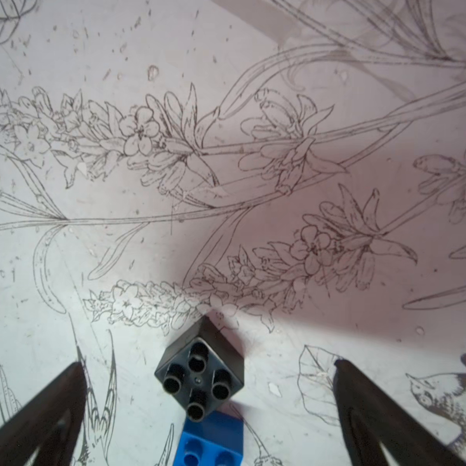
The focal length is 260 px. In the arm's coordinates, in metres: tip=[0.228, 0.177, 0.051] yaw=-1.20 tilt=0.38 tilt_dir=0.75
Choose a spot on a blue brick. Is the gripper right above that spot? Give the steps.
Blue brick: at (212, 444)
Going straight down, the gripper lands at: (223, 320)
Error right in the image: about -0.003 m
Error up in the image: about -0.052 m
Image right, in the arm's axes = (cos(yaw), sin(yaw)) = (cos(-1.20), sin(-1.20)) = (0.362, -0.932)
Image up, in the arm's axes = (-sin(yaw), cos(yaw)) = (0.932, 0.362)
Move = error right * image right + error up * image up = -0.003 * (0.362, -0.932) + (-0.052) * (0.932, 0.362) = (-0.050, -0.016) m
Goal = tip + move = (0.228, 0.177) + (-0.050, -0.016) = (0.178, 0.161) m
Distance to move = sqrt((-0.050)^2 + (-0.016)^2) = 0.052 m
Lined up (within 0.02 m)? 0.052 >= 0.02, so no
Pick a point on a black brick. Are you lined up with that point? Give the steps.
Black brick: at (199, 379)
Going straight down, the gripper lands at: (223, 320)
Error right in the image: about -0.009 m
Error up in the image: about -0.019 m
Image right, in the arm's axes = (cos(yaw), sin(yaw)) = (cos(-1.20), sin(-1.20)) = (0.362, -0.932)
Image up, in the arm's axes = (-sin(yaw), cos(yaw)) = (0.932, 0.362)
Move = error right * image right + error up * image up = -0.009 * (0.362, -0.932) + (-0.019) * (0.932, 0.362) = (-0.021, 0.002) m
Goal = tip + move = (0.228, 0.177) + (-0.021, 0.002) = (0.207, 0.179) m
Distance to move = sqrt((-0.021)^2 + 0.002^2) = 0.021 m
Lined up (within 0.02 m)? 0.021 >= 0.02, so no
